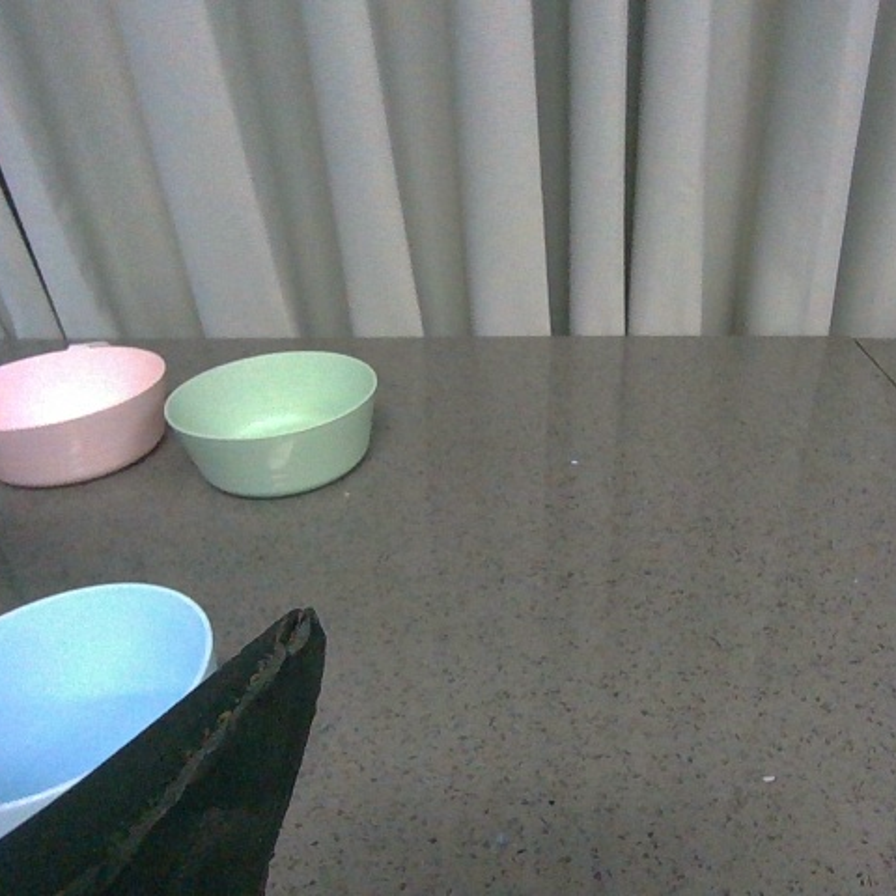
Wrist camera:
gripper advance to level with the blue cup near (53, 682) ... 88 millimeters
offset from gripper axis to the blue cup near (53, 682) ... Left 162 millimeters, then down 107 millimeters
